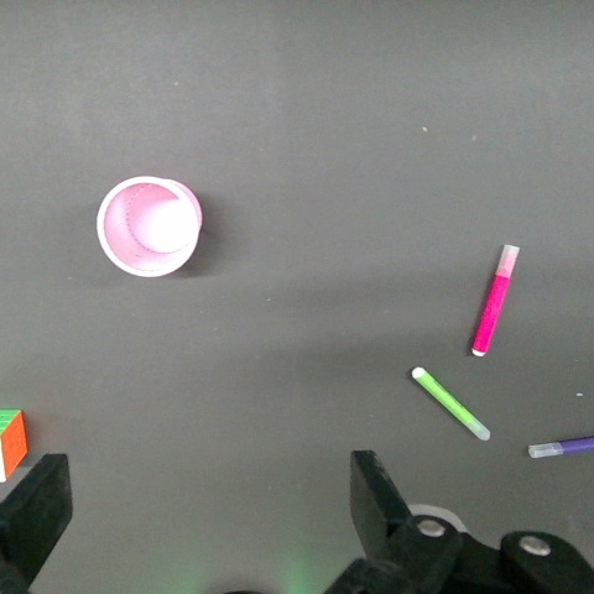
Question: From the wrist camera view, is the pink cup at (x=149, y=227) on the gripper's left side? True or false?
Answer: true

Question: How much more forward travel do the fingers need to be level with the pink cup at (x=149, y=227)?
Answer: 0.370m

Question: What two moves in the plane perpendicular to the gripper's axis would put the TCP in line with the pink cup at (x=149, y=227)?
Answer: 0.092m left, 0.112m up

